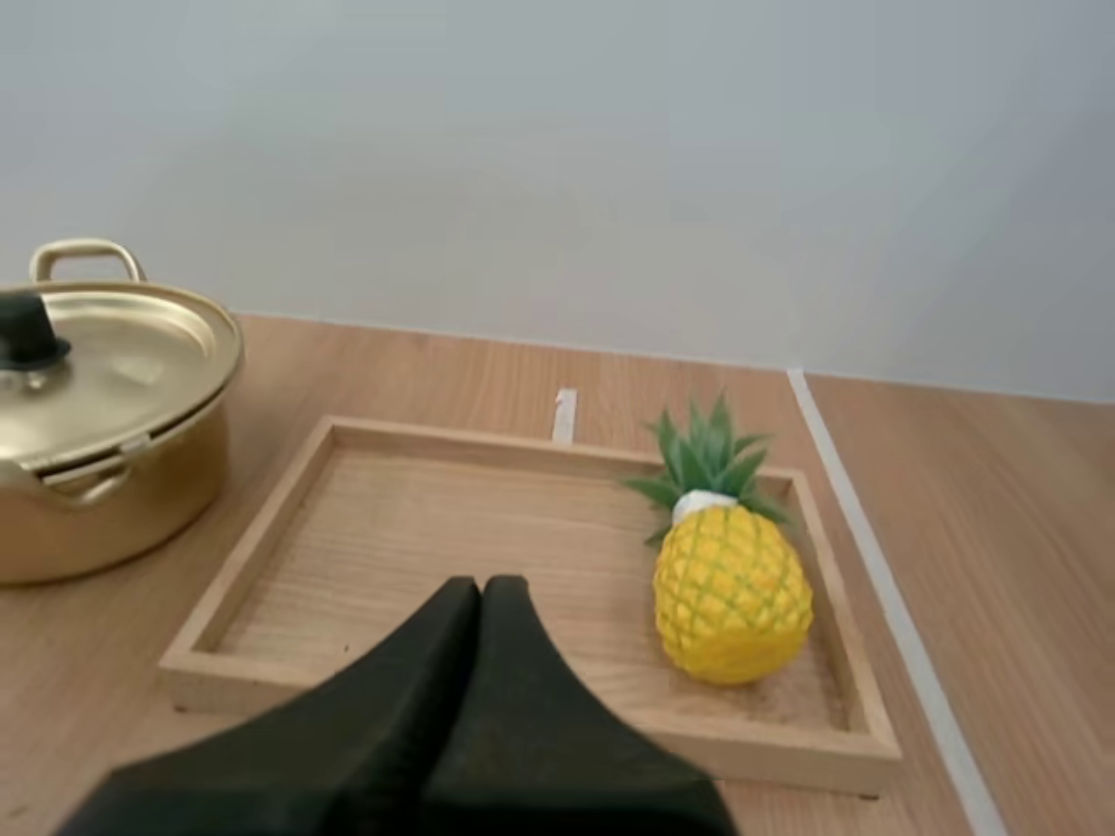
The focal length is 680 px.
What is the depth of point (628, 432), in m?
0.41
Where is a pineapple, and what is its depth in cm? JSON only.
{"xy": [734, 596], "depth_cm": 23.4}
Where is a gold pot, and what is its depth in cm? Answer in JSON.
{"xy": [117, 370], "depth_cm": 29.9}
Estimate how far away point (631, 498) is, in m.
0.35
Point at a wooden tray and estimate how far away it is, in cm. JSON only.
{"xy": [380, 509], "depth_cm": 33.1}
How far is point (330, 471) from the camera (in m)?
0.35
